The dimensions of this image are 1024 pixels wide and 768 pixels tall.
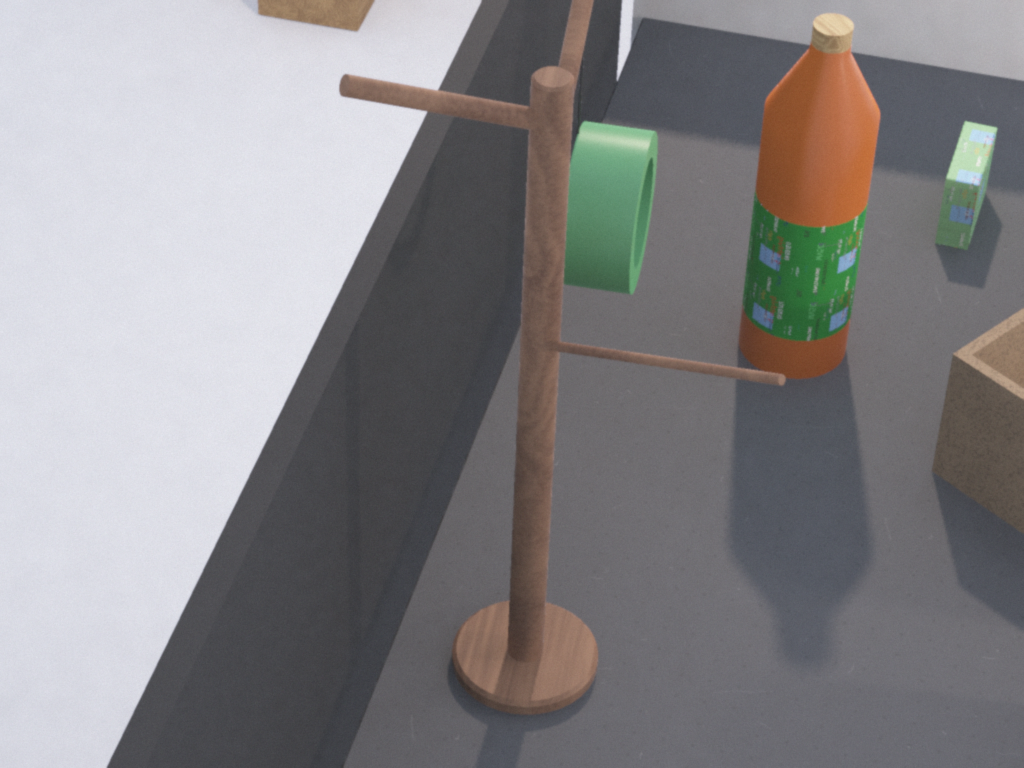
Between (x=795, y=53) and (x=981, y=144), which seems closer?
(x=981, y=144)

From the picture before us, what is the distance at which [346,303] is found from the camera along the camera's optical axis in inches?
68.67

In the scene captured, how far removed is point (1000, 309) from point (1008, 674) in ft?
1.36

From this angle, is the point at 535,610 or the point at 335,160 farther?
the point at 335,160

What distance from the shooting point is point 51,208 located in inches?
148.95

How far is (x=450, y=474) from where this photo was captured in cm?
214.9

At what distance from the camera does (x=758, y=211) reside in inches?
81.93

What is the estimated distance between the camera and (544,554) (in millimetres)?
1829

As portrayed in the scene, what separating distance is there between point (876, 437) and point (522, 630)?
1.268 feet

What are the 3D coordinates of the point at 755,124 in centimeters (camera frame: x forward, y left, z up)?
(241.8, -22.0, 23.5)

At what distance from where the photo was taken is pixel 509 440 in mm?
2089

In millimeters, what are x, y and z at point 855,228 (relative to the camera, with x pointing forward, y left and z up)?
(2073, -267, 121)

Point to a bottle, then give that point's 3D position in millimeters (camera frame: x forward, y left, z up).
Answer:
(809, 209), at (2043, -228, 133)

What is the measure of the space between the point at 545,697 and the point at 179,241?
77.71 inches

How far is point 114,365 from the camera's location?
3533 millimetres

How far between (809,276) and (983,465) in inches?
7.91

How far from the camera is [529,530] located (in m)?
1.81

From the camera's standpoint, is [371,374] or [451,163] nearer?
[371,374]
